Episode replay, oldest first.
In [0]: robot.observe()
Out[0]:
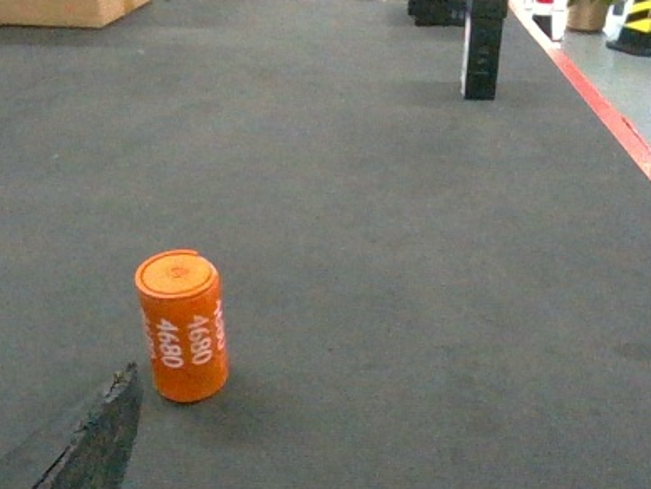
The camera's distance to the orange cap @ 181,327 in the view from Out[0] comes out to 0.367 m.
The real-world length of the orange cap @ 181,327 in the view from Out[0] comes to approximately 0.092 m.
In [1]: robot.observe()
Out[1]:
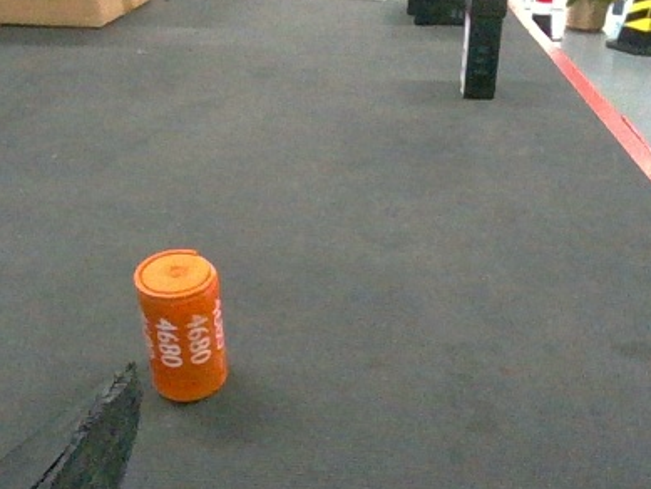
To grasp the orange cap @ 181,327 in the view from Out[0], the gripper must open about 0.043 m.
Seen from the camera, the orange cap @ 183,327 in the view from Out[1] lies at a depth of 0.367 m.
